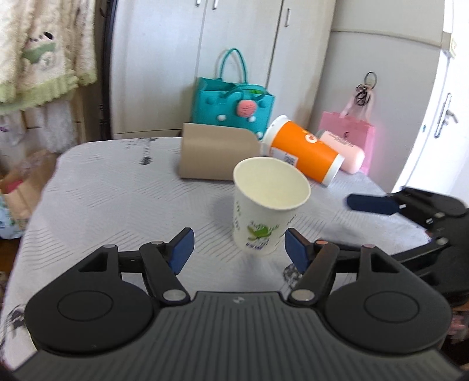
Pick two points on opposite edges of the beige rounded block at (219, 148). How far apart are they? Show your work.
Actual size ≈ 7.3 cm
Edge pixels: (217, 180), (222, 126)
Size in pixels = √((222 − 217)² + (180 − 126)²) = 54 px
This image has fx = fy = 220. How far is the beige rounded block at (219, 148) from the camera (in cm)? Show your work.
Depth = focal length × actual size ÷ size in pixels = 220 × 7.3 ÷ 54 = 29.7 cm
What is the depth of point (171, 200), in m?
0.257
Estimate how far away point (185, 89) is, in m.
0.828
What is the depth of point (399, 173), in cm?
71.3
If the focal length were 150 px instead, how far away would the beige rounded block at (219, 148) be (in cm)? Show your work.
Depth = focal length × actual size ÷ size in pixels = 150 × 7.3 ÷ 54 = 20.3 cm
